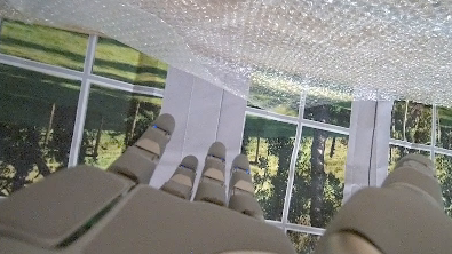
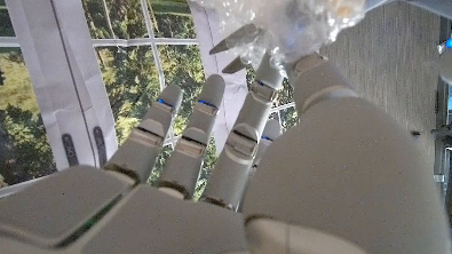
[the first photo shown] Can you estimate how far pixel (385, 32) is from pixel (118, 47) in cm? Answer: 40.6
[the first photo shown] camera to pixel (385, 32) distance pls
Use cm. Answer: 26.2
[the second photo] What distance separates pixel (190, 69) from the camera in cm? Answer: 61.9
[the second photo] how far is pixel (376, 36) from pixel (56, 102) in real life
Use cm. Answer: 180.3
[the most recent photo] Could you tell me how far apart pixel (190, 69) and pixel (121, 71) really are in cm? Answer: 15.5
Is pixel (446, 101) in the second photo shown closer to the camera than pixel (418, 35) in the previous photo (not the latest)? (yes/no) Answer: No
